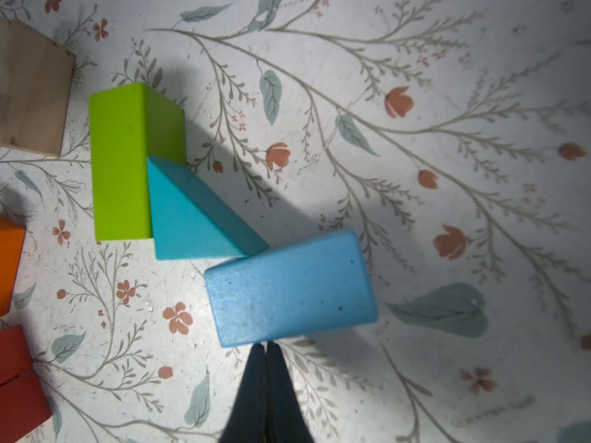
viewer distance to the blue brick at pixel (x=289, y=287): 0.085 m
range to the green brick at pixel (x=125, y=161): 0.095 m
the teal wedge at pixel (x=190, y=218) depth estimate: 0.093 m
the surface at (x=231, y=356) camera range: 0.122 m
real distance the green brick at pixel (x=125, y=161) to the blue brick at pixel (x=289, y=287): 0.082 m
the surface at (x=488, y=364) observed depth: 0.104 m
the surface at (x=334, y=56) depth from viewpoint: 0.110 m
